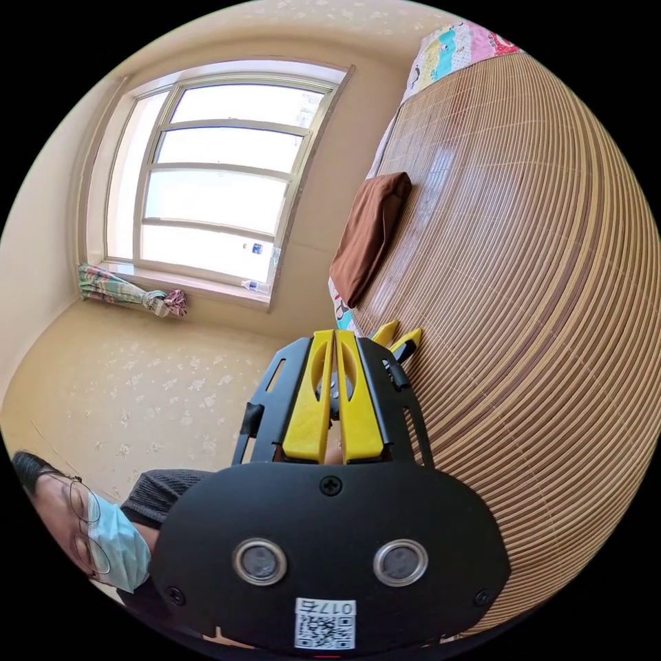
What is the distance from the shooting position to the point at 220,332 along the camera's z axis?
1616mm

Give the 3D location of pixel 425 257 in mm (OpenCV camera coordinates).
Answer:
(197, -168, 350)

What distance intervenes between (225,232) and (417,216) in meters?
1.638

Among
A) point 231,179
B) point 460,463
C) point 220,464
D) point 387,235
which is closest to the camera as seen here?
point 460,463

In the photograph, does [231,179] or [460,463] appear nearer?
[460,463]

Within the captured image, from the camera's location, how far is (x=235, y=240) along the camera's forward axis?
1.459 m

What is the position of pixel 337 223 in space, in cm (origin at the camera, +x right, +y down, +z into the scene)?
(5.4, -85.1, 126.7)

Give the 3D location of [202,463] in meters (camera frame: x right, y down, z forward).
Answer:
(-0.666, 0.645, 0.744)

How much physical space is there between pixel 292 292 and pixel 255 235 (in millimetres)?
622

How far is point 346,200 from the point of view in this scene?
3.825 ft

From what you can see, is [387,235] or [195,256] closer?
[387,235]

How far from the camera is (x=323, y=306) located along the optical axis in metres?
1.686

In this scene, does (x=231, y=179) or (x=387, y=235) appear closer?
(x=387, y=235)

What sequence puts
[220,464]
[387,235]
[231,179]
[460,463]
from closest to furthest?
[460,463] < [387,235] < [220,464] < [231,179]

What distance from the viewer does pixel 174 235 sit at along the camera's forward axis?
1314mm

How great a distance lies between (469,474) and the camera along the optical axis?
16.5 cm

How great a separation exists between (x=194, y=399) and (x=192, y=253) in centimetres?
135.2

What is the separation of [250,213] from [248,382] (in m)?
1.393

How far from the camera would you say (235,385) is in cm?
124.6

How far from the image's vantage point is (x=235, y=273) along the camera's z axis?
1.639 m

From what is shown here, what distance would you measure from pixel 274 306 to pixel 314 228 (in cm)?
72.8

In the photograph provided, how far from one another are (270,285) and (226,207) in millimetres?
816

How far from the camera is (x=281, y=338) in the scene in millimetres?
1847
